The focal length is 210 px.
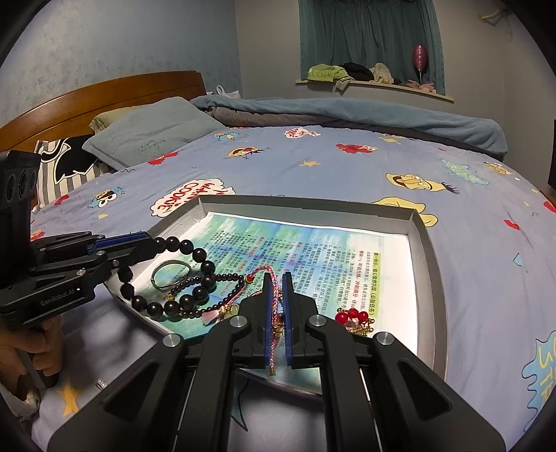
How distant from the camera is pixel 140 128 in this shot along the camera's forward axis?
2.443ft

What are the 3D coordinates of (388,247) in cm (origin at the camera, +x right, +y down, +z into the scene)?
(11.7, 2.0, 20.0)

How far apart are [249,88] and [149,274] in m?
2.451

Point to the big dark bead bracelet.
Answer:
(180,278)

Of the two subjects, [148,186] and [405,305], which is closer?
[405,305]

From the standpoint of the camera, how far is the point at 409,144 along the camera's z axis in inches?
25.04

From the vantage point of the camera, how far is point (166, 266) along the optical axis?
0.720 ft

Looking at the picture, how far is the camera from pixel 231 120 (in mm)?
1088

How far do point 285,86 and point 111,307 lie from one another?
7.702ft

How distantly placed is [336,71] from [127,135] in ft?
6.064

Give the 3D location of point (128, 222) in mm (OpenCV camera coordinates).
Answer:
(-265, -10, 320)

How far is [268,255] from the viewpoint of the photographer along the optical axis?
0.221 meters

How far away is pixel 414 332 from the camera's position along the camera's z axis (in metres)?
0.117

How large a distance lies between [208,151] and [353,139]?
0.509 meters

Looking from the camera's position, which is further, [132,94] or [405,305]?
[132,94]

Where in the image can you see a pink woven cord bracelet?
(275, 302)

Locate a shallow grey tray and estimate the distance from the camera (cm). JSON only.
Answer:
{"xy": [422, 243], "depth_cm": 16.2}

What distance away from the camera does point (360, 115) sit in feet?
2.774

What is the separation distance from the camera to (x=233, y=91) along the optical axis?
1919mm
